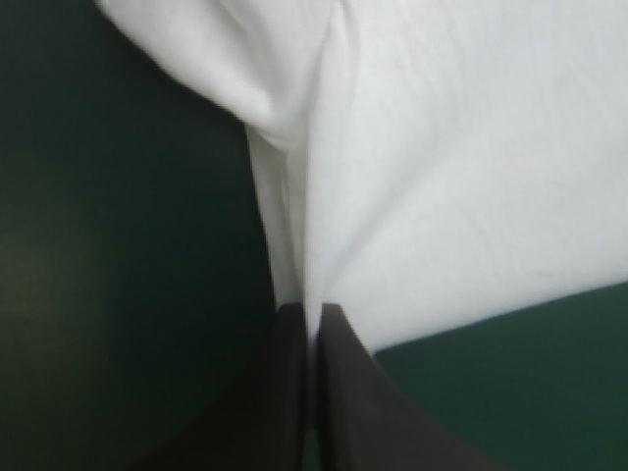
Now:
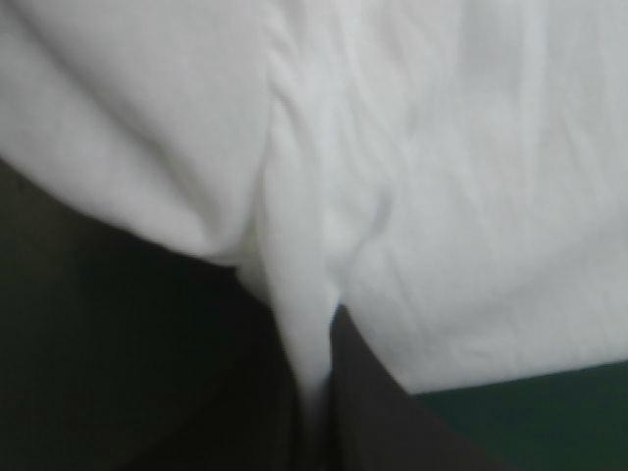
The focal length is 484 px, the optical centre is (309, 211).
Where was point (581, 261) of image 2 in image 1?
[586, 188]
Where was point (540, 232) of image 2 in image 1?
[552, 162]
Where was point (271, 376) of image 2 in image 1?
on the gripper
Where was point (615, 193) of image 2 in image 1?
[605, 132]
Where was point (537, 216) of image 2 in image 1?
[548, 149]
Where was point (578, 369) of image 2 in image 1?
[596, 284]
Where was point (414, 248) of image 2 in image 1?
[458, 173]
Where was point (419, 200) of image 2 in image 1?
[459, 135]
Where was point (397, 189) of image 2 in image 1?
[443, 125]
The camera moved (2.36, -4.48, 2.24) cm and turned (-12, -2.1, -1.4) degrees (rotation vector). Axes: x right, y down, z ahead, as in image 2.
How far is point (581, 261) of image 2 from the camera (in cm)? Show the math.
Same point in image 1: (586, 188)
Lens distortion: small
Without the rotation = (586, 188) rotated by (12, 2.1, 1.4) degrees = (621, 90)
Parallax in y = 90 - 261 = -171 px
Pixels from centre = 90 - 211 = -121 px
Depth = (focal length · move down - pixels from centre · move ahead) / parallax = (484 · (-4.48) - (-121) · 2.24) / (-171) = (-2168.32 - (-271.04)) / (-171) = -1897.28 / (-171) = 11.1 cm
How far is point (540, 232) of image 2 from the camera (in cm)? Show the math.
Same point in image 1: (552, 162)
Lens distortion: small
Without the rotation = (552, 162) rotated by (12, 2.1, 1.4) degrees = (589, 60)
Parallax in y = 60 - 232 = -172 px
Pixels from centre = 60 - 211 = -151 px
Depth = (focal length · move down - pixels from centre · move ahead) / parallax = (484 · (-4.48) - (-151) · 2.24) / (-172) = (-2168.32 - (-338.24)) / (-172) = -1830.08 / (-172) = 10.6 cm
